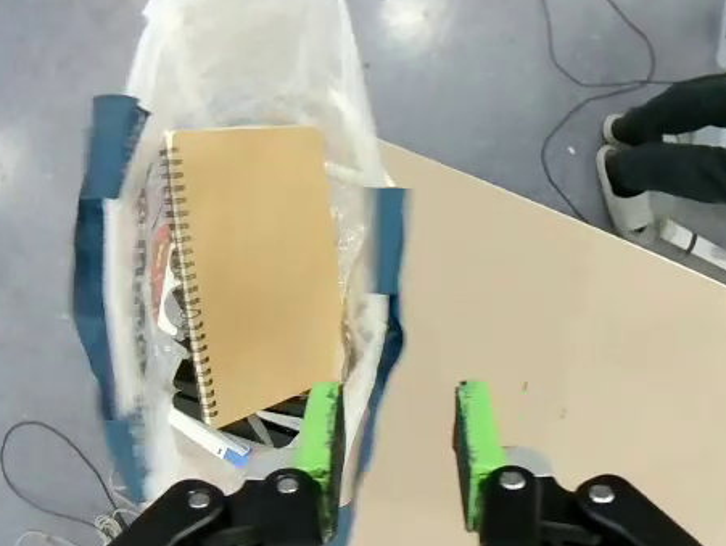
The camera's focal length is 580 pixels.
What depth does the camera see the spot at pixel [667, 23] at? Give it in mm.
1493 mm
which one closer to camera, the spot at pixel [102, 479] or the spot at pixel [503, 197]?
the spot at pixel [503, 197]
distance from camera to the spot at pixel [391, 430]? Give it in mm.
533 mm
The spot at pixel [491, 305] — depth? Give it in mm.
538 mm
What's the camera depth reading for the spot at pixel [385, 472]? Give it in mm.
538 mm
Find the depth of the spot at pixel [670, 166]. Give it in mm.
1143 mm
